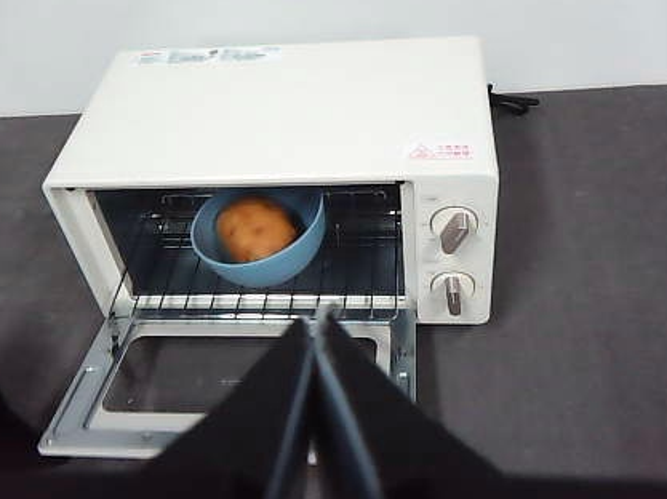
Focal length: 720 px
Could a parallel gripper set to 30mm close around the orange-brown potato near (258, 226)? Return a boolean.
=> False
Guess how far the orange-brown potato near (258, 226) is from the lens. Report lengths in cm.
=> Somewhere near 60.2cm.
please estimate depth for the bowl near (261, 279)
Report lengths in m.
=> It's roughly 0.624m from the lens.
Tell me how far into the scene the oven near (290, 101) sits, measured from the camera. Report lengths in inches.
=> Its depth is about 24.5in.
